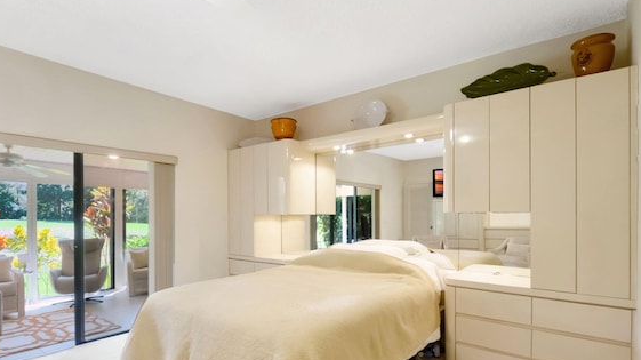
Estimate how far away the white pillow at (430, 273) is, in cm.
263.7
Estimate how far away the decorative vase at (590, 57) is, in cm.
204.5
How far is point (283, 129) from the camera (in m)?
3.824
